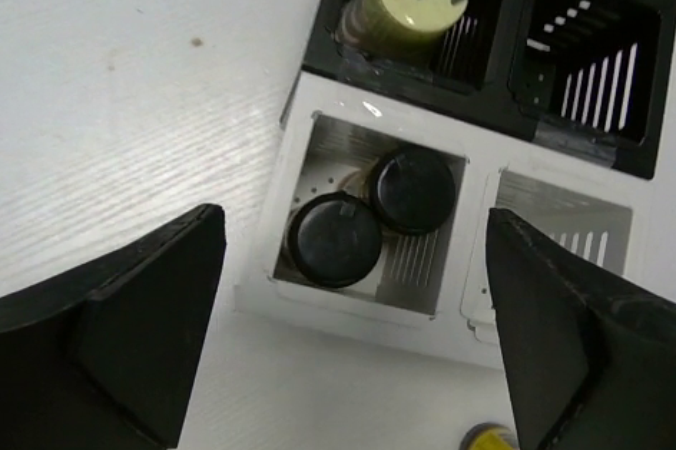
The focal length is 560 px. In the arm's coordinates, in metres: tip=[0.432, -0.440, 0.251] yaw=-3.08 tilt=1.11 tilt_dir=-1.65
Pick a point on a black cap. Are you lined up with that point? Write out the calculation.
Black cap: at (334, 231)
Going straight down, the gripper lands at: (301, 237)
Gap right in the image: about 0.014 m
Gap up in the image: about 0.003 m
Image right, in the arm's axes = (cos(yaw), sin(yaw)) = (cos(-3.08), sin(-3.08)) = (-0.998, -0.062)
Image up, in the arm's axes = (-sin(yaw), cos(yaw)) = (0.062, -0.998)
Move = gap right * image right + gap up * image up = 0.014 * (-0.998, -0.062) + 0.003 * (0.062, -0.998) = (-0.014, -0.004) m
New position = tip + move = (0.432, -0.440) + (-0.014, -0.004) = (0.418, -0.444) m
Length of the move = sqrt((-0.014)^2 + (-0.004)^2) = 0.015 m
Lined up (within 0.02 m)? 0.015 < 0.02, so yes
